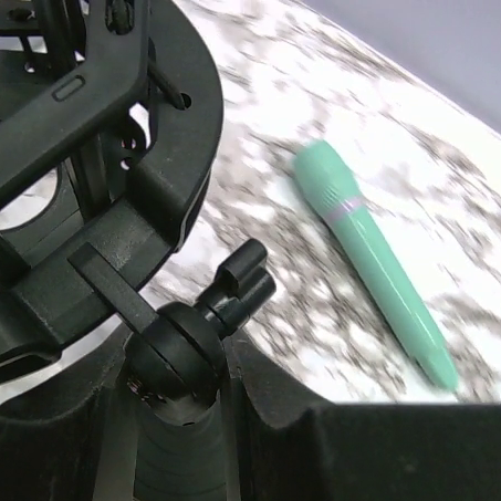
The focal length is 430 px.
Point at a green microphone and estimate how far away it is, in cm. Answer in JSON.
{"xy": [327, 185], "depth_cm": 36.8}
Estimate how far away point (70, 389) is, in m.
0.08
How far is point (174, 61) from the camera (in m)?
0.10
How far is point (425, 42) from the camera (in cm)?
48.9
